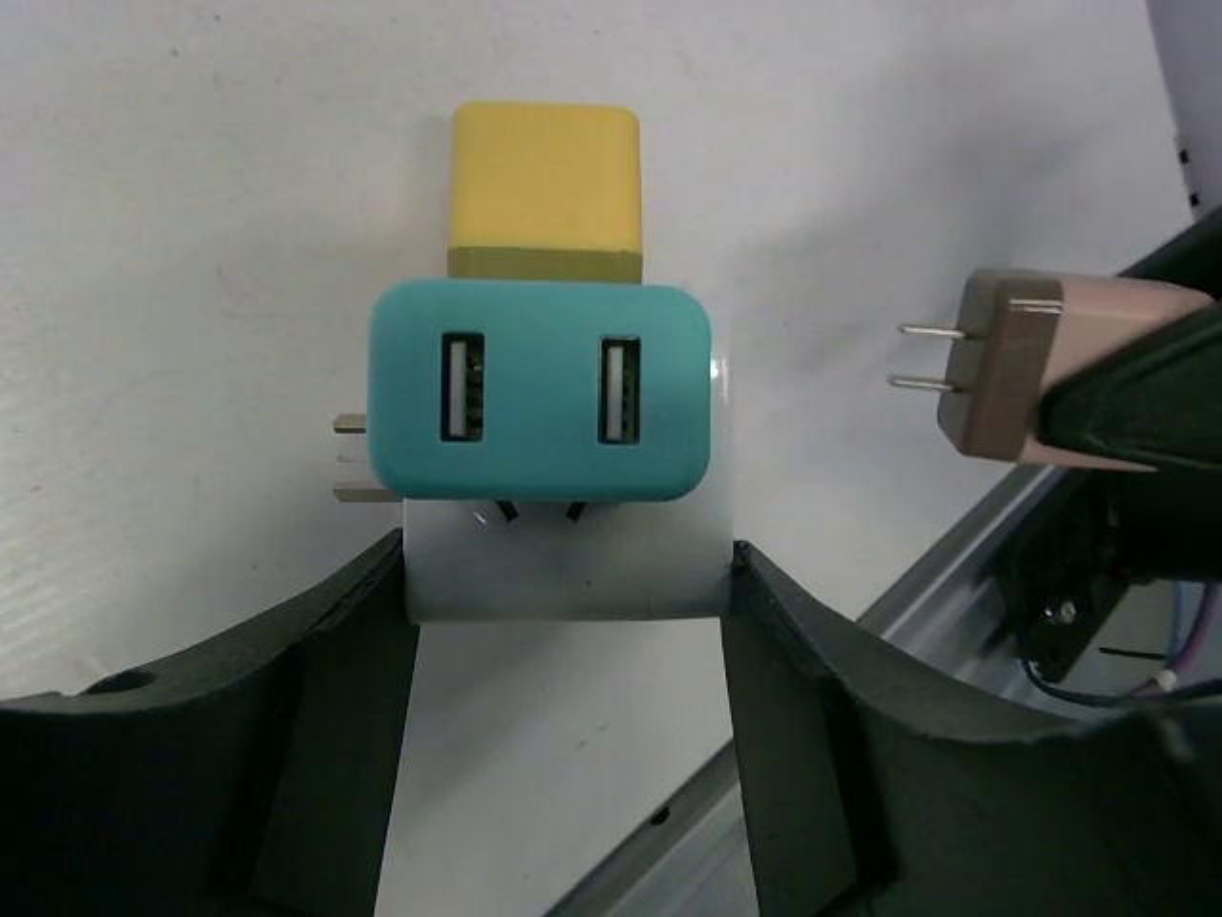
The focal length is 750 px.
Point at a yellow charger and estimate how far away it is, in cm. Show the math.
Position in the image: (545, 180)
Edges: (451, 189), (640, 194)
Size in pixels = √((640 − 451)² + (194 − 189)²) = 189 px
True size ≈ 4.0 cm
Depth = focal length × true size / size in pixels = 750 × 4.0 / 189 = 15.9 cm
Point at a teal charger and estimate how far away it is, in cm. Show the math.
Position in the image: (520, 390)
Edges: (369, 387), (709, 395)
Size in pixels = √((709 − 369)² + (395 − 387)²) = 340 px
True size ≈ 4.1 cm
Depth = focal length × true size / size in pixels = 750 × 4.1 / 340 = 9.0 cm
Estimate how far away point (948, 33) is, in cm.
32.2
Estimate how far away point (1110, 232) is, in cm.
39.5
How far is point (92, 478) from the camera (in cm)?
15.4
